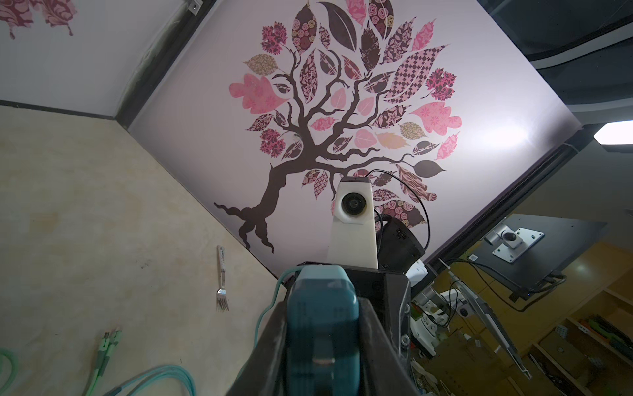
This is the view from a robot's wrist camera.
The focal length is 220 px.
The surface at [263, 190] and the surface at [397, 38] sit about 59 centimetres from each other.
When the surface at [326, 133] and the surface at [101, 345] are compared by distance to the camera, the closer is the surface at [101, 345].
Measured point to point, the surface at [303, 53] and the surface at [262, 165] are 34 centimetres apart.
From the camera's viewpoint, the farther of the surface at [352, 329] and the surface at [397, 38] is the surface at [397, 38].
